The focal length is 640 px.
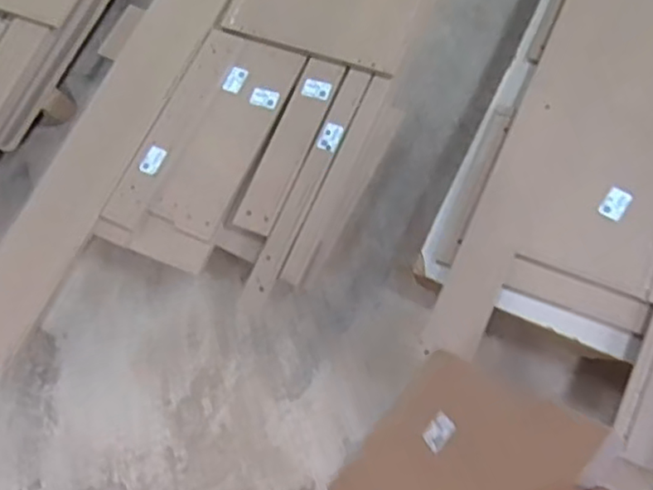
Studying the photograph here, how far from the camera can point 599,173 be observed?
4.148 feet

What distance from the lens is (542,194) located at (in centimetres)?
126.6

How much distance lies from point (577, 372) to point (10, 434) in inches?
48.29

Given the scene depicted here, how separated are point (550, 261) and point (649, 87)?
0.44 metres

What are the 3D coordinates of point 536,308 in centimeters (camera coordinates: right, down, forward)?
(40.2, 12.1, 121.4)

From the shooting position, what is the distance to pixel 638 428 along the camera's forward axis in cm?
108.4

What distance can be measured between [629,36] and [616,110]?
194 mm

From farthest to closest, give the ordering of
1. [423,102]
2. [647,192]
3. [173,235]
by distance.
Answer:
[423,102] > [173,235] > [647,192]

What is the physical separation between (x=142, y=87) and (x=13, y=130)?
0.37 metres

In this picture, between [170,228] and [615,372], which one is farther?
[170,228]

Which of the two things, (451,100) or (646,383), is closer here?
(646,383)

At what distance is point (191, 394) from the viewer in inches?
55.56

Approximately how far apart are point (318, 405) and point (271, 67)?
0.75 metres

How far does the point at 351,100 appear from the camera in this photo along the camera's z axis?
1.39 m

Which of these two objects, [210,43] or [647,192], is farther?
[210,43]

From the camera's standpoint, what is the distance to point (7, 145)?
1566 millimetres

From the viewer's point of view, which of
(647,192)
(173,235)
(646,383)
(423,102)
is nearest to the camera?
(646,383)

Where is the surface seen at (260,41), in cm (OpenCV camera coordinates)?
(-14.8, -45.9, 146.5)

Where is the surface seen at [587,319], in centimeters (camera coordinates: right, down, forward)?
(48.7, 13.9, 118.4)

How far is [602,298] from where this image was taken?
3.908ft

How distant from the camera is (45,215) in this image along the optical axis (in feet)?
4.78

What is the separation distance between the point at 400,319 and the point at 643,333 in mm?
480

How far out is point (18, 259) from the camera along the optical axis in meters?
1.48
